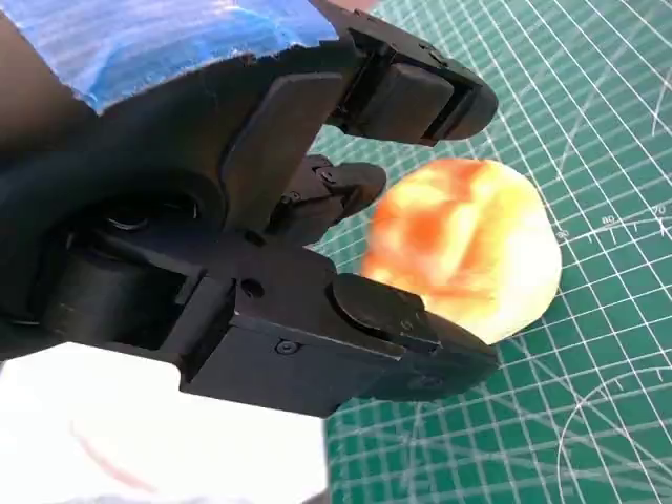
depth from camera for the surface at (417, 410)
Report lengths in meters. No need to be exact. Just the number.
0.17
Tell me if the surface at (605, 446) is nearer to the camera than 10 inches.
yes
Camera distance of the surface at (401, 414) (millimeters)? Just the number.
172
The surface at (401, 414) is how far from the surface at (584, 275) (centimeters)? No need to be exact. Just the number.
9
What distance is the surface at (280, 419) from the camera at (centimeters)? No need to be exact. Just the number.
21
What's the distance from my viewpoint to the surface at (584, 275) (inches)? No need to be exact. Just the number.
6
